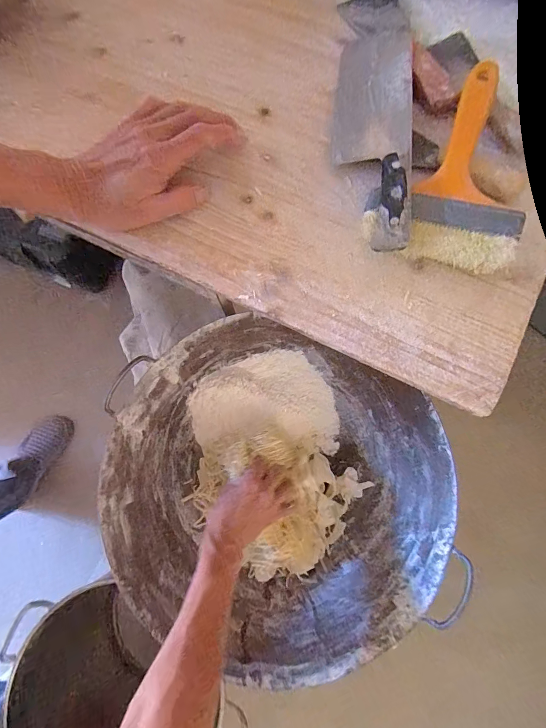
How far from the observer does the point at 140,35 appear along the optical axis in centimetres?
40.8

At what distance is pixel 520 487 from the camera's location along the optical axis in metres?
1.27

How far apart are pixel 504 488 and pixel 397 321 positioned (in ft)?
4.41

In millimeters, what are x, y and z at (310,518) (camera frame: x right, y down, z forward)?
(63, 261, 591)

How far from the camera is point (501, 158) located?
1.095ft

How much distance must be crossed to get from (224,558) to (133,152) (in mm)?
460

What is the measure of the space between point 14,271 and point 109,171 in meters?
1.00

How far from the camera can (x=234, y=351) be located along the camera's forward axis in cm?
61.5

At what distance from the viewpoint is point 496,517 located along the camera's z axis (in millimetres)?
1312

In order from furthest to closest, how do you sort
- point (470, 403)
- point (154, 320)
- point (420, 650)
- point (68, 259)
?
point (420, 650)
point (68, 259)
point (154, 320)
point (470, 403)

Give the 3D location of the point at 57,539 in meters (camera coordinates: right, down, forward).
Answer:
(-0.620, 0.505, 1.008)

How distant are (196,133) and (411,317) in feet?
0.83

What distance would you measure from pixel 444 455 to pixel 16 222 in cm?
106.0

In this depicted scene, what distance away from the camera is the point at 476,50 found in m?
0.40

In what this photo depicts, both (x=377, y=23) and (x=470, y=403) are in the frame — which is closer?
(x=470, y=403)

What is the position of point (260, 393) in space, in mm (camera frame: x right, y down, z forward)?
(-23, 53, 621)

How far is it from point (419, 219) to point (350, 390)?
1.204 ft

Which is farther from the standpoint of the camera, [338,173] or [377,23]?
[377,23]

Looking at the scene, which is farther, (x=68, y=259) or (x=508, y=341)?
(x=68, y=259)

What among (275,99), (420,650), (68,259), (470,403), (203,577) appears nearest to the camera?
(470,403)

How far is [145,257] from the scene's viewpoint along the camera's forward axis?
1.119 ft

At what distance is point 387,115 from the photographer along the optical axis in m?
0.34

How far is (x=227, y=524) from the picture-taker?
1.571 feet
